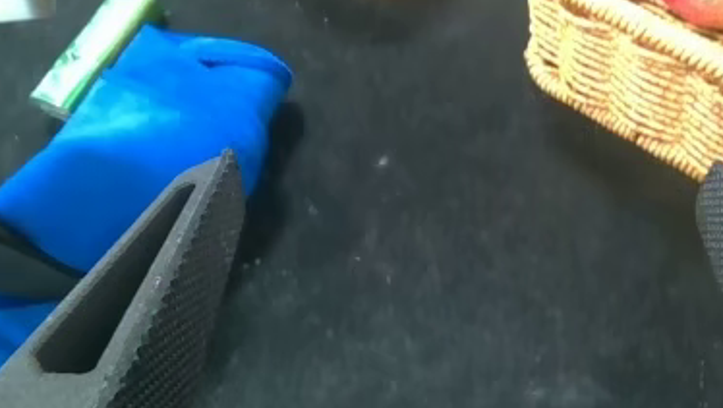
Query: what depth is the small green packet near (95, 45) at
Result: 34.9 cm.
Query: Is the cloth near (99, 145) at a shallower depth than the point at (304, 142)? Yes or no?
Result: Yes.
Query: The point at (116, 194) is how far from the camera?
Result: 25.9 cm.
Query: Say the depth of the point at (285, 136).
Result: 30.6 cm.
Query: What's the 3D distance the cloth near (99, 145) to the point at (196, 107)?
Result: 4.1 cm.
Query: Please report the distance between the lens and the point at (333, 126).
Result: 30.0 cm.
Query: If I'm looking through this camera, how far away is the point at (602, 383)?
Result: 21.0 cm.
